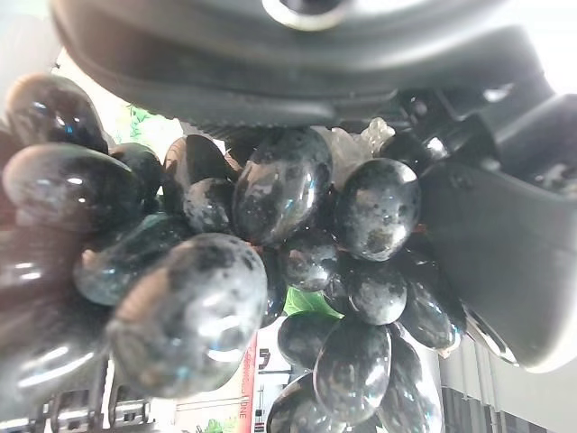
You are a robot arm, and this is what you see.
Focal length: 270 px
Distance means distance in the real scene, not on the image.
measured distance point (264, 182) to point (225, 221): 14 mm
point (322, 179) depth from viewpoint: 63 mm
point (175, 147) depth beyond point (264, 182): 22 mm
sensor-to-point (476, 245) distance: 61 mm
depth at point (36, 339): 53 mm
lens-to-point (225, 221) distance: 66 mm
